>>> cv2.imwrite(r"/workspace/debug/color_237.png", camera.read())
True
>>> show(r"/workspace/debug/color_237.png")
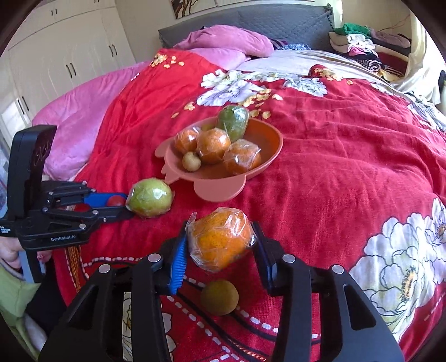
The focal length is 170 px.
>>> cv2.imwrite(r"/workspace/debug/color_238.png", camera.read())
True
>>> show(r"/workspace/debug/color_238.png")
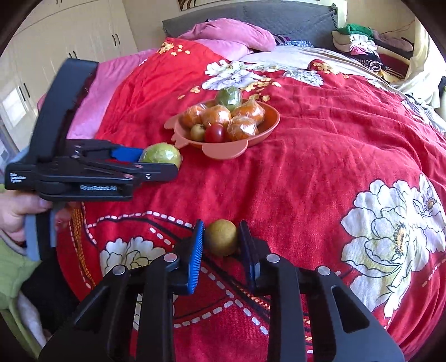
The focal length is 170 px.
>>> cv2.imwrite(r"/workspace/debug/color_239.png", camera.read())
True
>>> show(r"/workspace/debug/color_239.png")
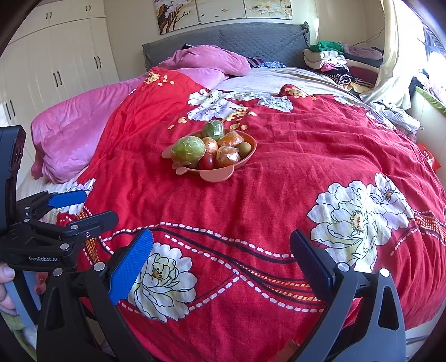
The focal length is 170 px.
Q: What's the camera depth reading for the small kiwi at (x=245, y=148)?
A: approx. 26.4 centimetres
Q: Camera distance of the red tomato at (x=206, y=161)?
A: approx. 25.7 centimetres
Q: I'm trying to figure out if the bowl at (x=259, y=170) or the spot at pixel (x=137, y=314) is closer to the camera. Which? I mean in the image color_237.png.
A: the spot at pixel (x=137, y=314)
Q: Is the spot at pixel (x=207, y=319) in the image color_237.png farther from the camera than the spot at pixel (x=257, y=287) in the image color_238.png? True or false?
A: true
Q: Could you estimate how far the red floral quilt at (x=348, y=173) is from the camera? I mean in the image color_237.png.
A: approx. 13.0 centimetres
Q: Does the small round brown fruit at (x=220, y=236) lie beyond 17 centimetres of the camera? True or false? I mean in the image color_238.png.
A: false
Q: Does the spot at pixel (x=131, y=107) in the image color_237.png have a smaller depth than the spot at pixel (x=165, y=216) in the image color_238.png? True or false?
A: false
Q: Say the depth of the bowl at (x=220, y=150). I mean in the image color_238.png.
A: approx. 16.9 centimetres
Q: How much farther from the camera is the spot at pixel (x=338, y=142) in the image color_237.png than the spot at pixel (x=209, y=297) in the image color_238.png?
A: 6.8 centimetres
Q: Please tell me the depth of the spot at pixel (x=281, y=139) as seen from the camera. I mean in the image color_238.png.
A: approx. 17.7 centimetres
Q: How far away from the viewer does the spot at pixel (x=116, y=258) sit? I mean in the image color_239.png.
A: approx. 7.2 centimetres
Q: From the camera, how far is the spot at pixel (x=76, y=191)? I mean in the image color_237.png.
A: approx. 16.0 centimetres
